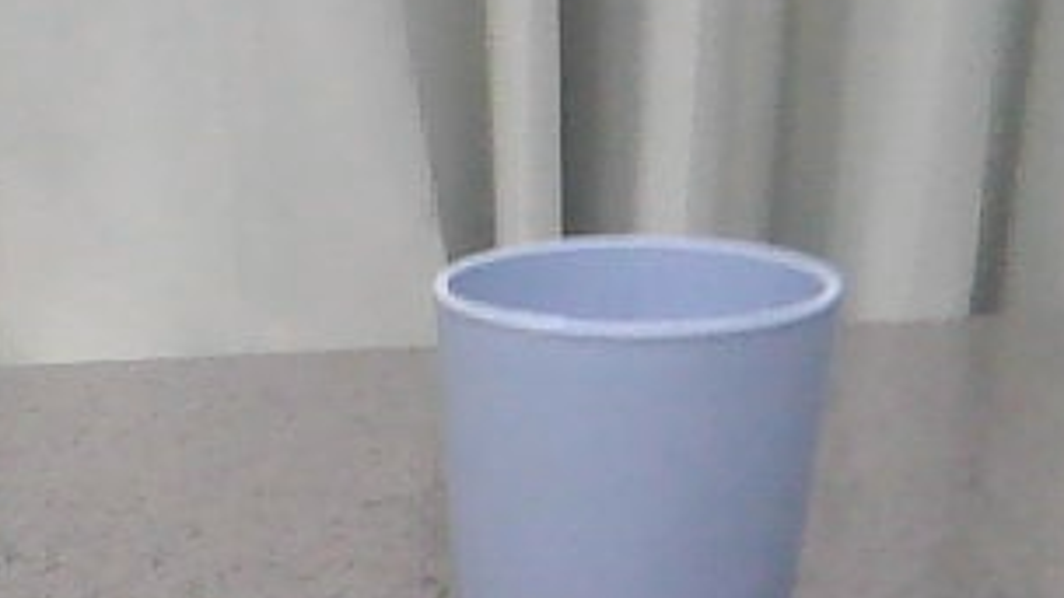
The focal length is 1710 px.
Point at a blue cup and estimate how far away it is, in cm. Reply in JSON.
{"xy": [635, 379], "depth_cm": 30.3}
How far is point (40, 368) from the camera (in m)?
0.69
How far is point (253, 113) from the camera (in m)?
0.66
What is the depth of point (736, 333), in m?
0.30
